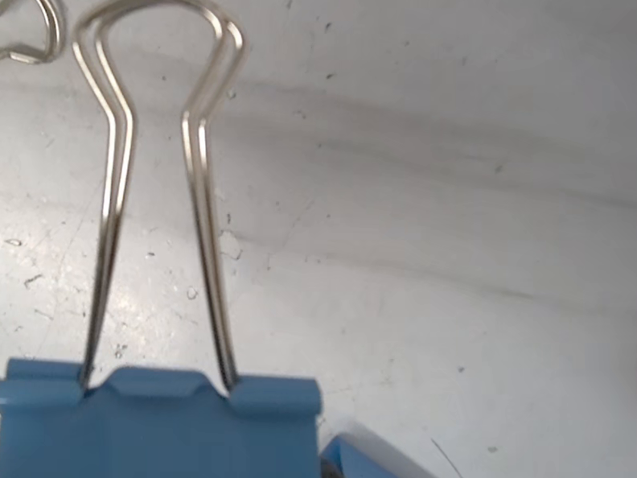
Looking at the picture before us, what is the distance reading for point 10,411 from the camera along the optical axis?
6.9 centimetres

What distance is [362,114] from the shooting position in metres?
0.159

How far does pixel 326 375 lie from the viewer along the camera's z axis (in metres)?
0.184

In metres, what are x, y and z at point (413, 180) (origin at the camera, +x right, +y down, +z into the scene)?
(0.025, -0.016, 0.170)

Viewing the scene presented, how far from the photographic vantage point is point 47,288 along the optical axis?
0.491 ft

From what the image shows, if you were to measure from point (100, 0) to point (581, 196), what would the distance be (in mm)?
146

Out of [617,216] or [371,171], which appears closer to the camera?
[371,171]

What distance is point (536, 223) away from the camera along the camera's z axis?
7.25 inches

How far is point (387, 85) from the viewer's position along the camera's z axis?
0.519ft

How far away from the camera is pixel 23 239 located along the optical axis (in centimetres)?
14.3

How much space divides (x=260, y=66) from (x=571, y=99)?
0.284ft

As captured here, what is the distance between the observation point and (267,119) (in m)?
0.152

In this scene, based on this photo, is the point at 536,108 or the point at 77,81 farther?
the point at 536,108

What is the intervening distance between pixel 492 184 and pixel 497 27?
1.61 inches

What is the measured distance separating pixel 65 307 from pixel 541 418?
156 mm

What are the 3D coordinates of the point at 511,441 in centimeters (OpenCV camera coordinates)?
(5.8, 6.0, 20.9)

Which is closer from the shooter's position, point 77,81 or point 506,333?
point 77,81

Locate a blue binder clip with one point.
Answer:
(154,476)
